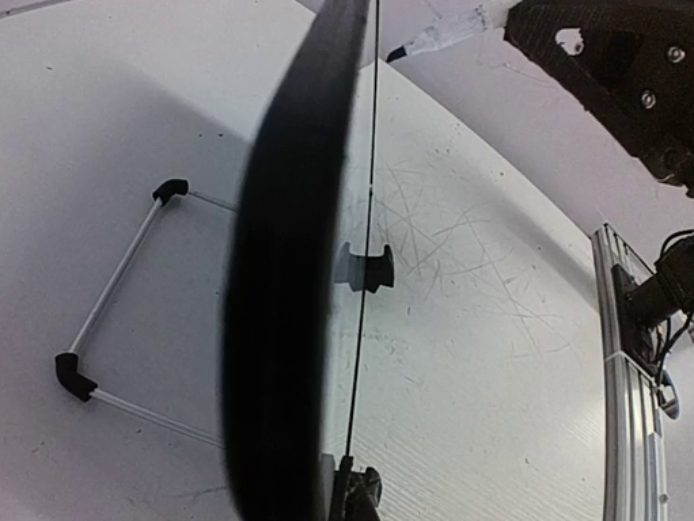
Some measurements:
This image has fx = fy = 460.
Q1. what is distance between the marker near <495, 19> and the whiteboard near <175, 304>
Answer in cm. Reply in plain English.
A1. The distance of the marker near <495, 19> from the whiteboard near <175, 304> is about 21.3 cm.

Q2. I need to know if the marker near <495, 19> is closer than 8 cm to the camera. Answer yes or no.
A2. no

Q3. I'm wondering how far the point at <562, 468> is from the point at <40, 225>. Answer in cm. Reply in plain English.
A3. Between the point at <40, 225> and the point at <562, 468>, the distance is 42.0 cm.

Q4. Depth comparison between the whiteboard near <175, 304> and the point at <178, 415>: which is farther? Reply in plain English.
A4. Between the point at <178, 415> and the whiteboard near <175, 304>, the one that lies farther from the camera is the whiteboard near <175, 304>.

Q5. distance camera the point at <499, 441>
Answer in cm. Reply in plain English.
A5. The camera is separated from the point at <499, 441> by 31.2 cm.

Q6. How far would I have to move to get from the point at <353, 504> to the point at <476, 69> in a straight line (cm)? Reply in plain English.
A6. The point at <353, 504> and the point at <476, 69> are 69.9 cm apart.

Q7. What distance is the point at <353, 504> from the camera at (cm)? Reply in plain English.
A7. Seen from the camera, the point at <353, 504> lies at a depth of 7.8 cm.

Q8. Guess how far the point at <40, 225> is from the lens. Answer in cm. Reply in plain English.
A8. As far as I can tell, the point at <40, 225> is 22.7 cm from the camera.

